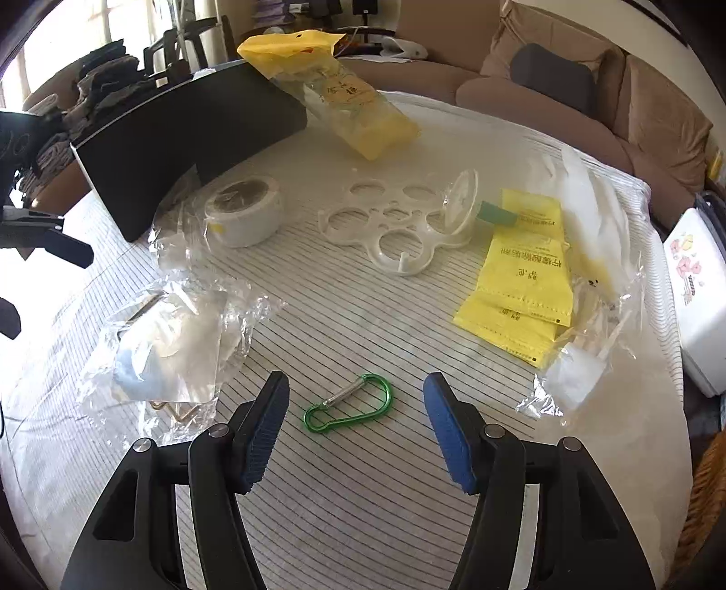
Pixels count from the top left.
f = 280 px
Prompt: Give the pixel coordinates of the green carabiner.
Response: [344, 394]

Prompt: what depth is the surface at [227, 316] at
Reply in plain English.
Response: Measured from the camera, the surface at [227, 316] is 0.133m away.

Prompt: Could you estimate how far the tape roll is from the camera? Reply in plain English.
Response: The depth of the tape roll is 0.173m.

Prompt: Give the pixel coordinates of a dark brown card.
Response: I can't see the dark brown card here.

